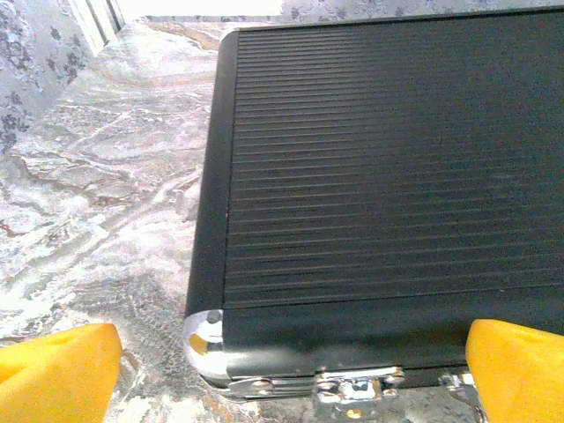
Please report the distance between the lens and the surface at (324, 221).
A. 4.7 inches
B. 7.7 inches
A. 4.7 inches

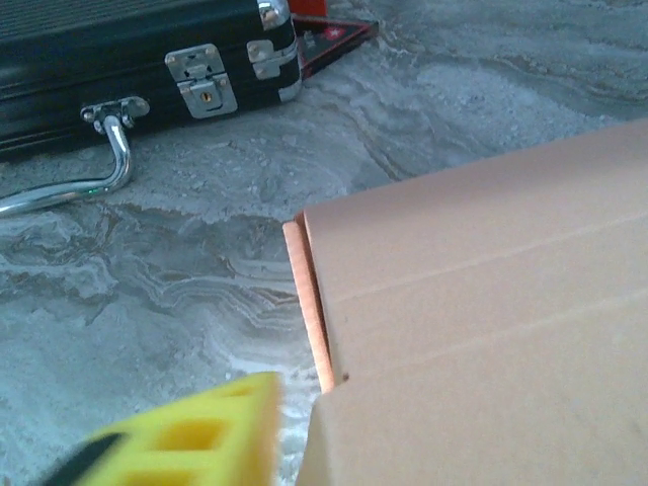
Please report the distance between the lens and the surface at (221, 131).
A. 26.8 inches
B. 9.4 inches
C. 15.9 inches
B. 9.4 inches

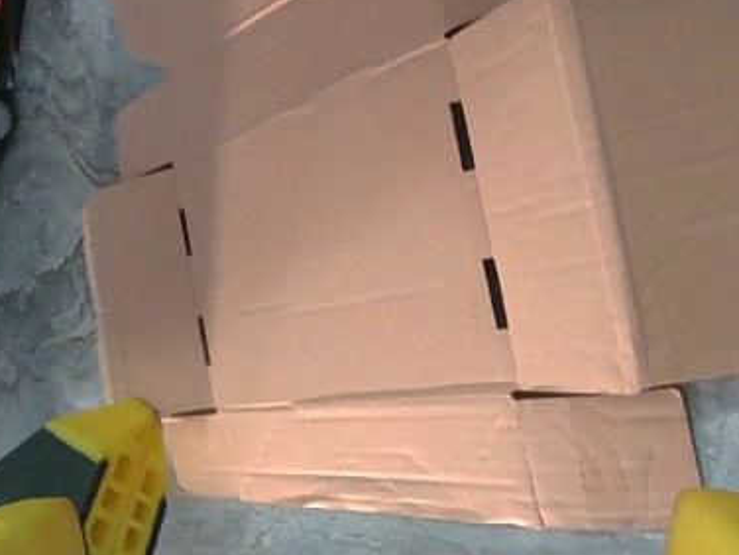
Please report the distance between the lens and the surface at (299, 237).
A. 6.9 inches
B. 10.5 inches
B. 10.5 inches

